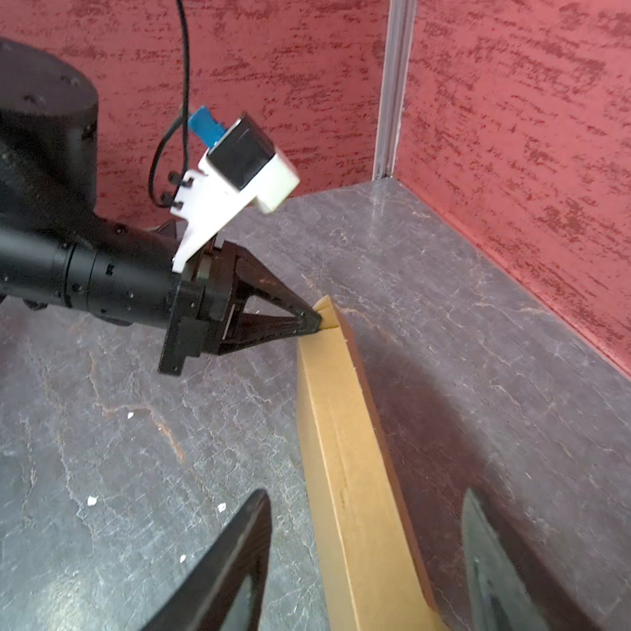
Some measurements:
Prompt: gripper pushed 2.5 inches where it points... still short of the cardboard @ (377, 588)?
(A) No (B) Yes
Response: A

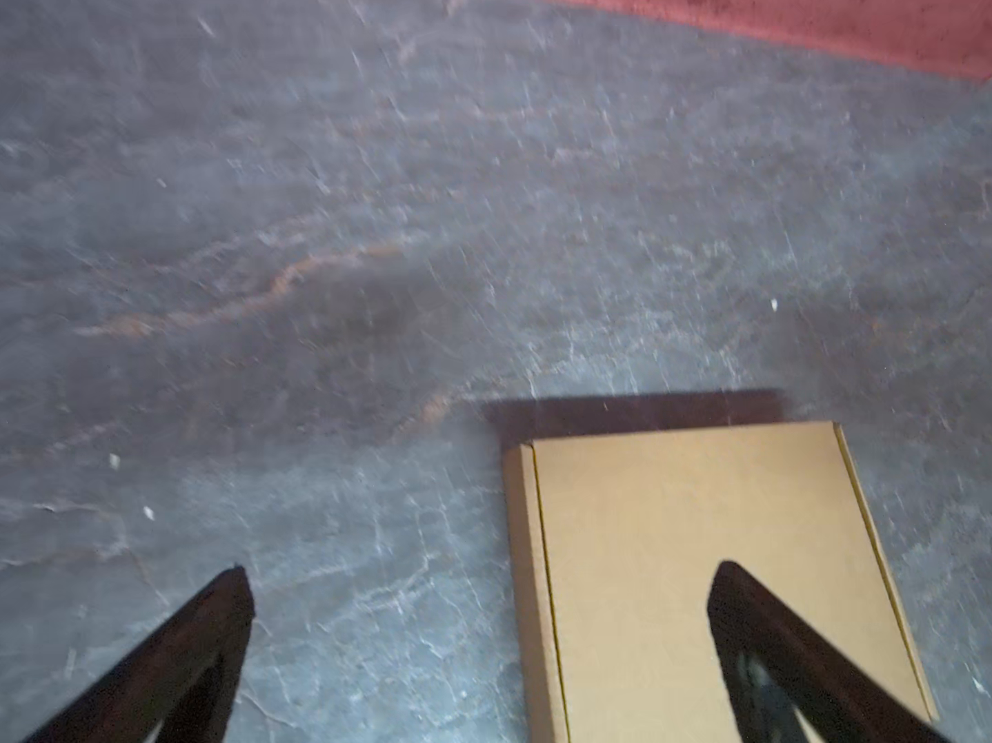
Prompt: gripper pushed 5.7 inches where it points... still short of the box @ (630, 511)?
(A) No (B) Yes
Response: A

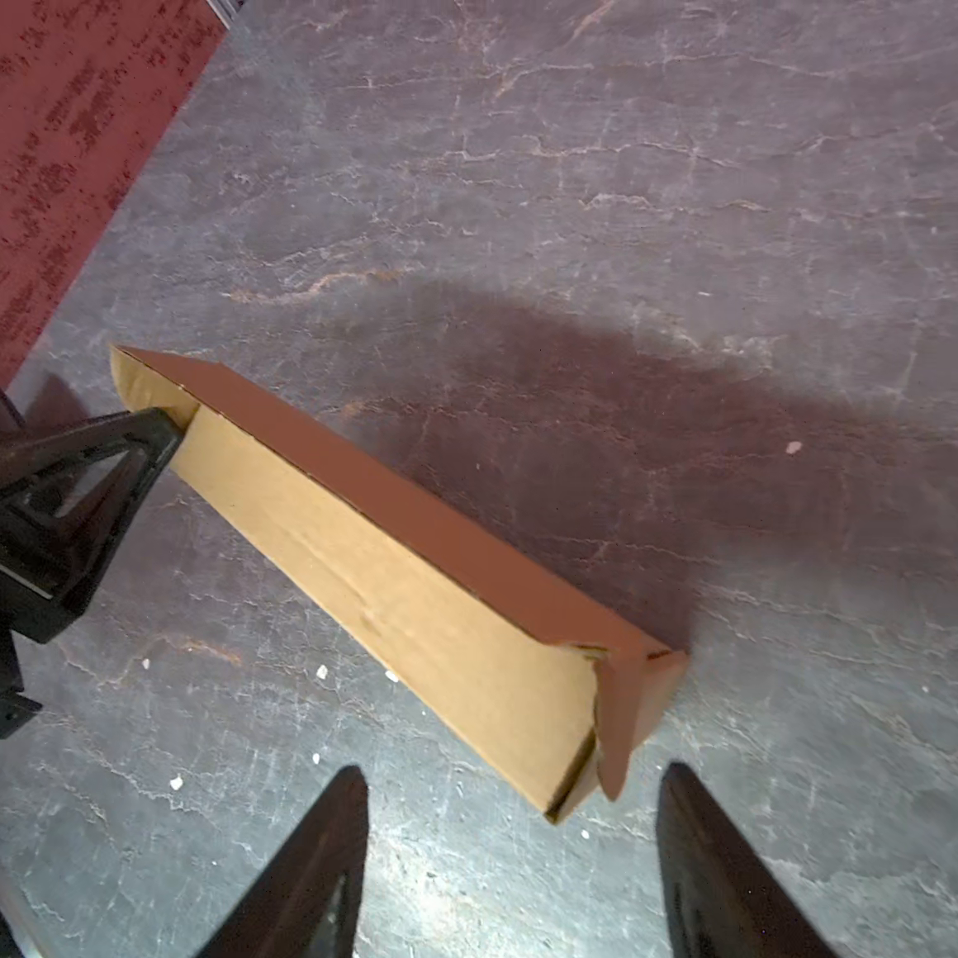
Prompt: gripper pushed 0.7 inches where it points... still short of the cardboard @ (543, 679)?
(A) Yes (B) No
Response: A

